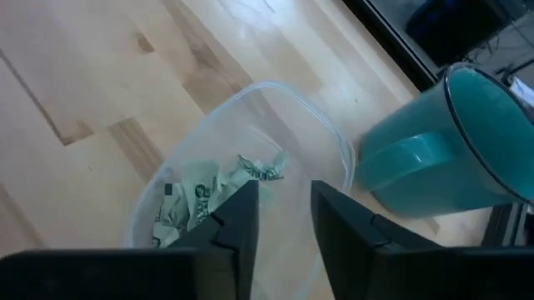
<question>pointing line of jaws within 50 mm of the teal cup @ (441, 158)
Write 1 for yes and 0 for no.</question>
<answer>0</answer>
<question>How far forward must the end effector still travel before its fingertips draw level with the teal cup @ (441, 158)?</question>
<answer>Approximately 65 mm.</answer>
